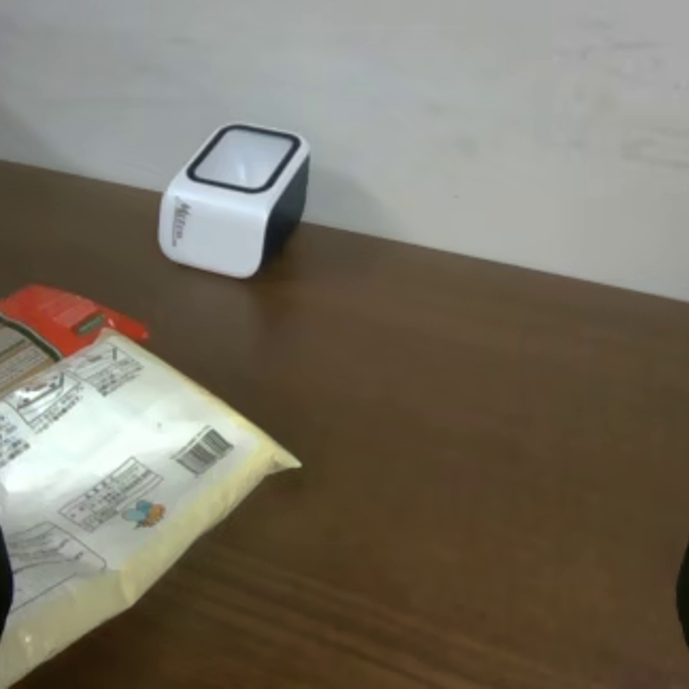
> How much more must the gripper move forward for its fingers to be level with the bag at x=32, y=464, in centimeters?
Around 15.9 cm to go.
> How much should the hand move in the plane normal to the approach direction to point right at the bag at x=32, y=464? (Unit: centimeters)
It's 13.0 cm to the left and 10.8 cm down in the gripper's frame.
